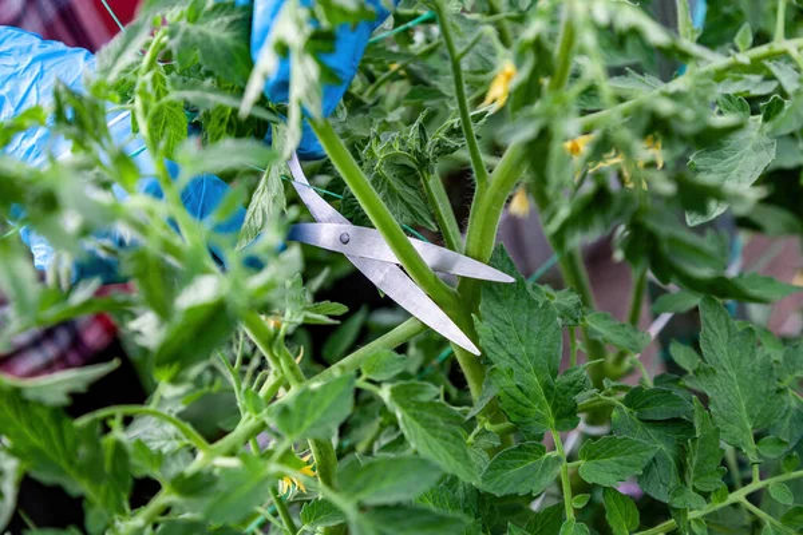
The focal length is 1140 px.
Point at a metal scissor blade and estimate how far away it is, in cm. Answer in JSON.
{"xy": [384, 253], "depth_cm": 49.6}
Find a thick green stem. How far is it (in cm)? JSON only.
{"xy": [383, 217], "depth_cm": 45.0}
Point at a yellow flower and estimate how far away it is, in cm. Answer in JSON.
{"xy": [501, 86], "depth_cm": 59.5}
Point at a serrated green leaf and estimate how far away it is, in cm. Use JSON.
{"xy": [526, 356], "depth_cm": 47.4}
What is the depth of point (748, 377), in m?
0.51
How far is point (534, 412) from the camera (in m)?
0.47
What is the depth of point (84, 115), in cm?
37.9
